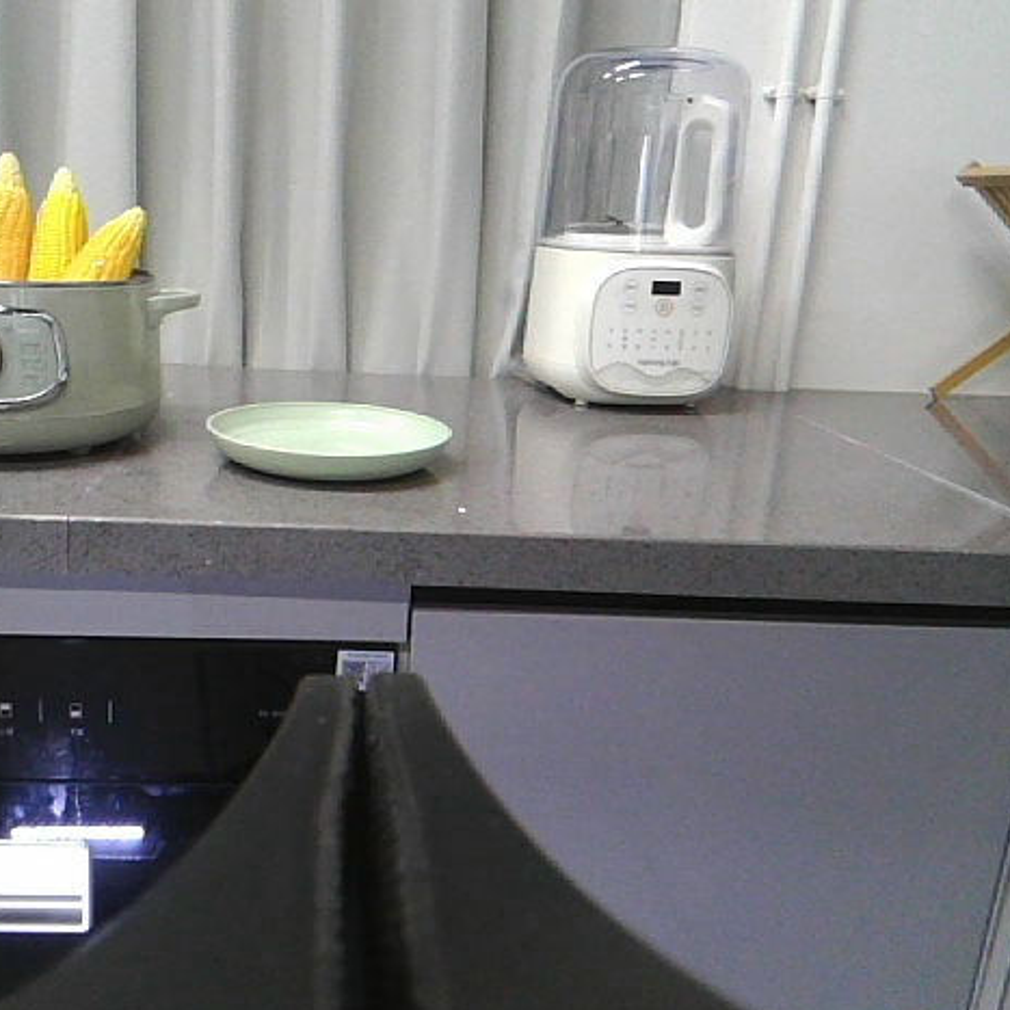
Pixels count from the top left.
Could you tell me how long the white blender is in the real world? Answer: about 0.36 meters
In this image, is the white blender narrower than 0.3 meters? Write 1 for yes and 0 for no. Answer: 1
What's the straight distance from the white blender over to the corn? Answer: about 0.62 meters
Depth estimate for the white blender, please. Answer: about 1.14 meters
